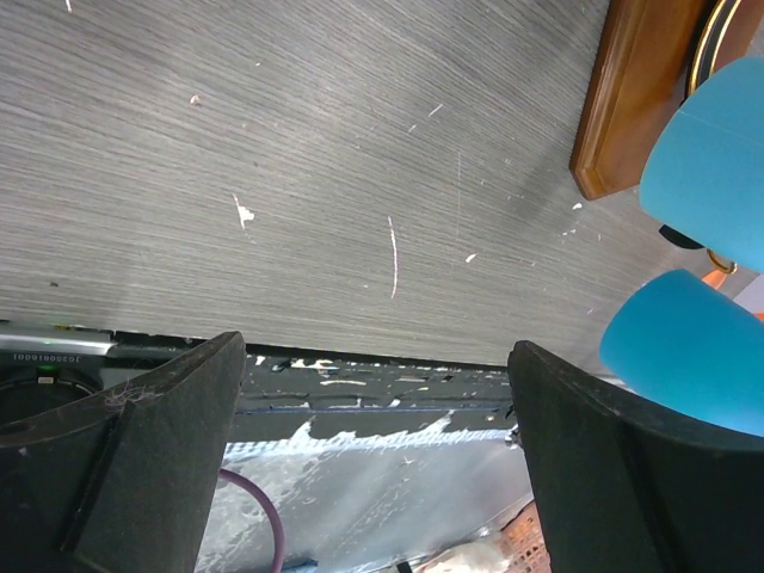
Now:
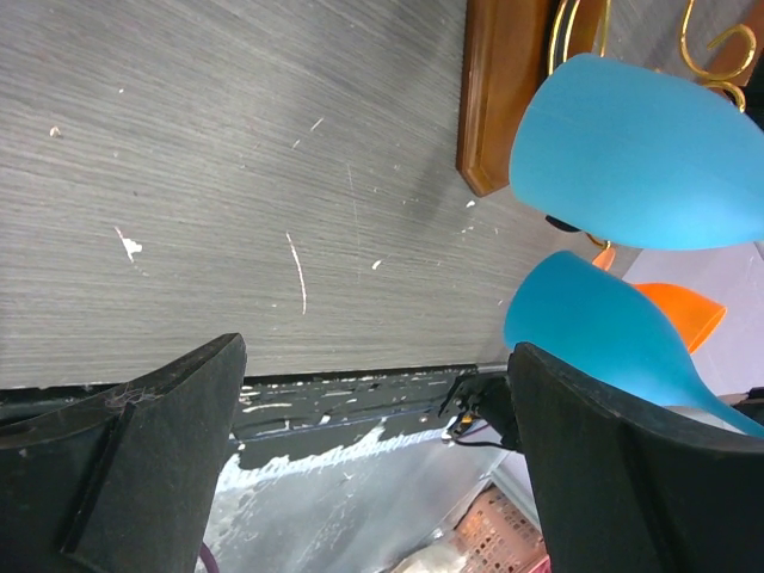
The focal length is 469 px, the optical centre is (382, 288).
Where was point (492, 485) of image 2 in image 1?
hidden
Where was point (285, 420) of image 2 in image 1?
[358, 398]
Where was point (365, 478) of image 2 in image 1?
[424, 465]
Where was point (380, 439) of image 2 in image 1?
[444, 431]
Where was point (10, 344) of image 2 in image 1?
[131, 292]
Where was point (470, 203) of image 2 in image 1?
[577, 205]
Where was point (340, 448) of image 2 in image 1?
[405, 432]
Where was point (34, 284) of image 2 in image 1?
[157, 240]
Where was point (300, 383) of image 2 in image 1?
[377, 365]
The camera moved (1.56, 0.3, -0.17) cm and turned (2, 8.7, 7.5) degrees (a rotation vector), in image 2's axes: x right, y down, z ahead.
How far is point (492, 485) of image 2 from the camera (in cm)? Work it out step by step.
Same point in image 1: hidden, so can't triangulate
Depth ≈ 100.7 cm
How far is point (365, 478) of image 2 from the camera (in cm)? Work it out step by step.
Same point in image 1: (424, 465)
Lens distortion: small
Corrected for the turn = (424, 465) rotated by (-2, -8.7, -7.5) degrees = (377, 480)
Disparity in x = 377 − 365 = 12 px
Pixels from centre = 377 − 382 = -5 px
Depth = (focal length × move right − pixels from centre × move ahead) / disparity = (469 × 1.56 − (-5) × (-0.17)) / 12 = (731.64 − 0.85) / 12 = 730.79 / 12 = 60.9 cm
